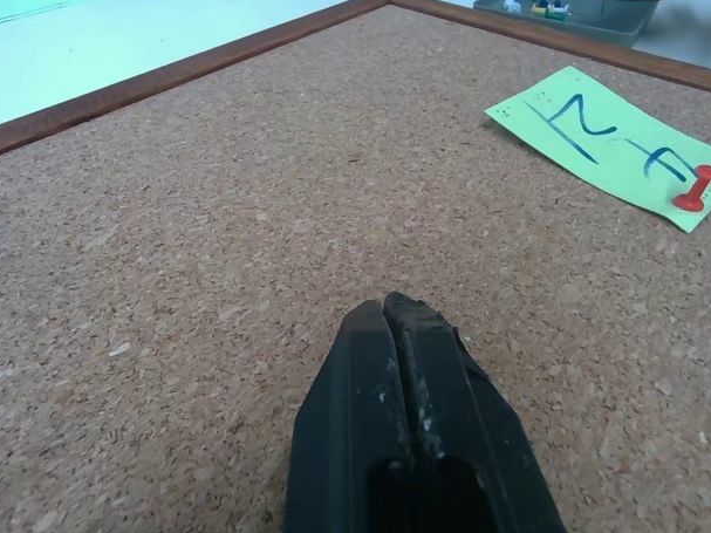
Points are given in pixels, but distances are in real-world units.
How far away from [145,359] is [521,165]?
0.456 feet

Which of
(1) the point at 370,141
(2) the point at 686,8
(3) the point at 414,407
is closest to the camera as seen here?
(3) the point at 414,407

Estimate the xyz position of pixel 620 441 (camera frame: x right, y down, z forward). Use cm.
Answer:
(5.7, 3.8, 9.8)

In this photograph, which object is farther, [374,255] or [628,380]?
[374,255]

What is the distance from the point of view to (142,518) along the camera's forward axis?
89mm

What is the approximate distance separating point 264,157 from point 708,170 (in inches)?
6.21

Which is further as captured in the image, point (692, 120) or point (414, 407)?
point (692, 120)

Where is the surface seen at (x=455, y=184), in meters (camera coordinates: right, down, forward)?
(0.035, -0.029, 0.163)

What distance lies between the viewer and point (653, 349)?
11.4cm

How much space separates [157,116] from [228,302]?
0.395 feet

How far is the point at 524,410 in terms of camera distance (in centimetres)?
10.4

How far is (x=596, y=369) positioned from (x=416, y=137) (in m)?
0.11

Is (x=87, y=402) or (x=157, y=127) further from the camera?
(x=157, y=127)

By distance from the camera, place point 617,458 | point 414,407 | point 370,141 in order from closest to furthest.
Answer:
point 414,407
point 617,458
point 370,141

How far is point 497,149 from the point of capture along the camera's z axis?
177 mm

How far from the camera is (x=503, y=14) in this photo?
27.5 centimetres

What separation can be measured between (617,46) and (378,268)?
0.20 metres

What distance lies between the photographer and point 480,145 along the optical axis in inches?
7.05

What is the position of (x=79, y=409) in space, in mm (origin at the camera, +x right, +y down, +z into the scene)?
(-64, 33, 105)

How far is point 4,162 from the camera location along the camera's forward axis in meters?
0.18

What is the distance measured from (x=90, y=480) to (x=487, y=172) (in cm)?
14.8

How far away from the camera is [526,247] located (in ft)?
0.46

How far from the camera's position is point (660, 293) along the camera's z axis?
0.13 m
